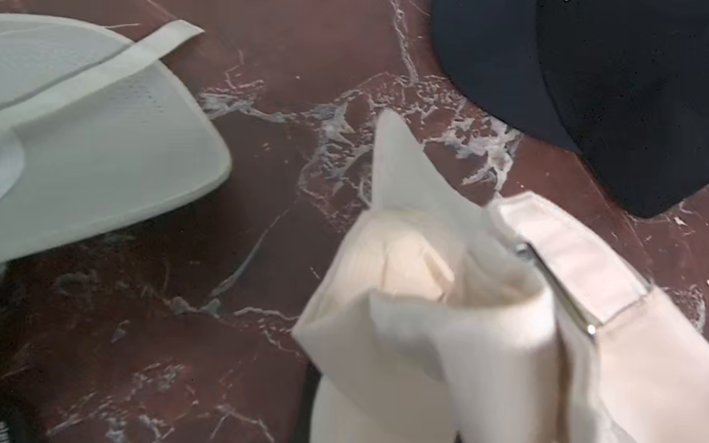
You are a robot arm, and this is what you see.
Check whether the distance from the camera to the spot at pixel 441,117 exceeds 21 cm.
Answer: Yes
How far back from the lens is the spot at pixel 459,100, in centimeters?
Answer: Roughly 34.3 cm from the viewpoint.
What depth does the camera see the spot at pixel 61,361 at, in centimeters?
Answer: 28.3 cm, roughly.
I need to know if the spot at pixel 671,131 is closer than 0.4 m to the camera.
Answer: Yes
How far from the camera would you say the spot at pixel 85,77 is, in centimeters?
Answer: I'd say 30.2 cm.
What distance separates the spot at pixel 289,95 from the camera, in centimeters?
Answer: Roughly 33.4 cm from the viewpoint.
